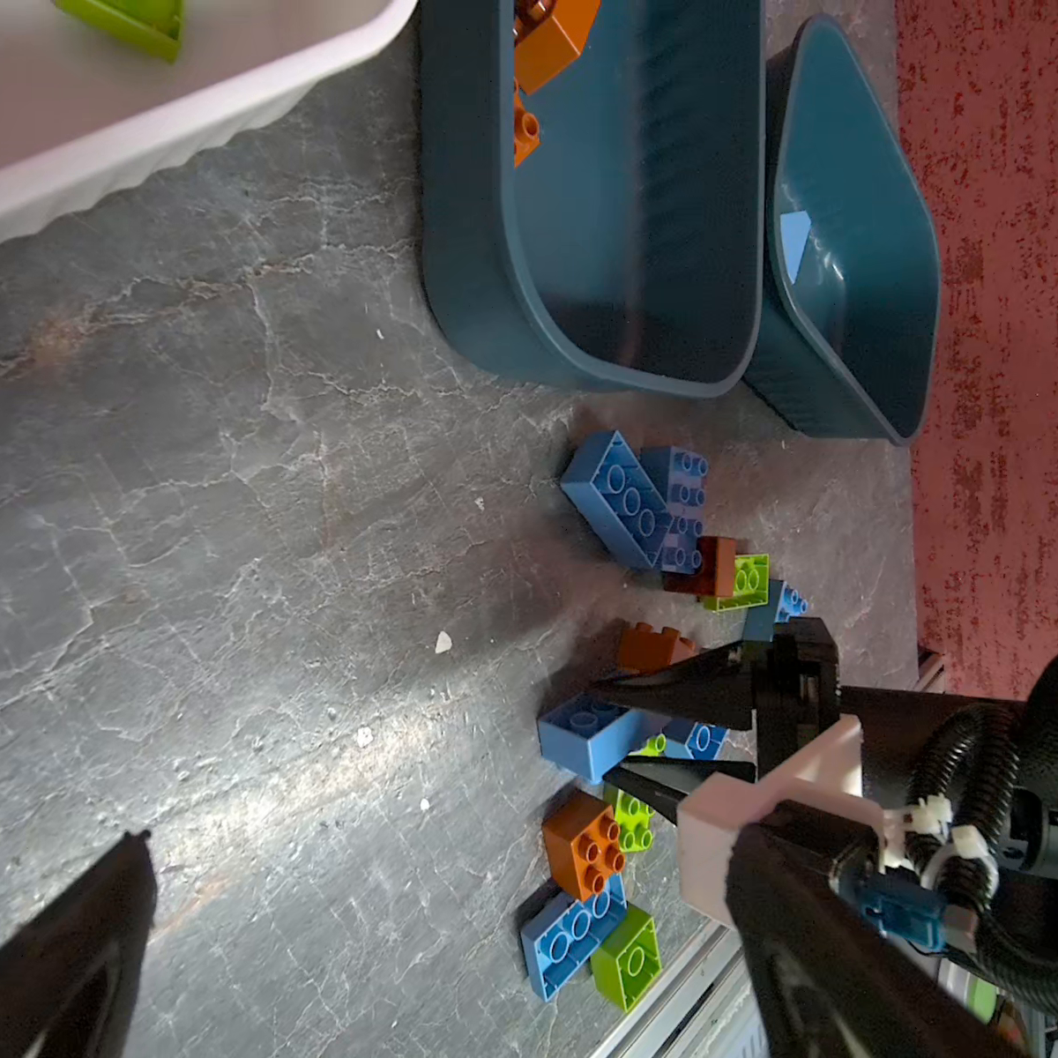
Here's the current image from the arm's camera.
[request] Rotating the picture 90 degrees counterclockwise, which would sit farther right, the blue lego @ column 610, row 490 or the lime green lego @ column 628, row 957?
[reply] the lime green lego
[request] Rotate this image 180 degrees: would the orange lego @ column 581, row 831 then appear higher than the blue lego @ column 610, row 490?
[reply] yes
